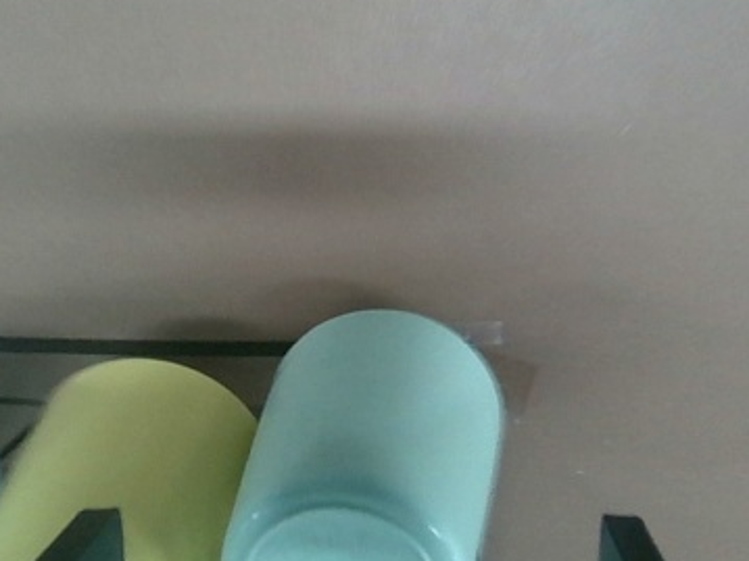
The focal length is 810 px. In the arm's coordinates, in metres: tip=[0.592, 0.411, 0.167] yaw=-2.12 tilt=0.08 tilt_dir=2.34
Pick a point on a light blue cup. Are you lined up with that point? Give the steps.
Light blue cup: pixel (364, 501)
Going straight down, the gripper lands at: (374, 494)
Gap right in the image ≈ -0.003 m
Gap up in the image ≈ -0.002 m
Image right, in the arm's axes = (cos(yaw), sin(yaw)) = (cos(-2.12), sin(-2.12)) = (-0.522, -0.853)
Image up, in the arm's axes = (-sin(yaw), cos(yaw)) = (0.853, -0.522)
Move = gap right × image right + gap up × image up = -0.003 × (-0.522, -0.853) + (-0.002) × (0.853, -0.522) = (0.000, 0.004) m
New position = tip + move = (0.592, 0.411) + (0.000, 0.004) = (0.592, 0.415) m
Length of the move = √(0.000² + 0.004²) = 0.004 m
Lined up (within 0.02 m)? 0.004 < 0.02, so yes
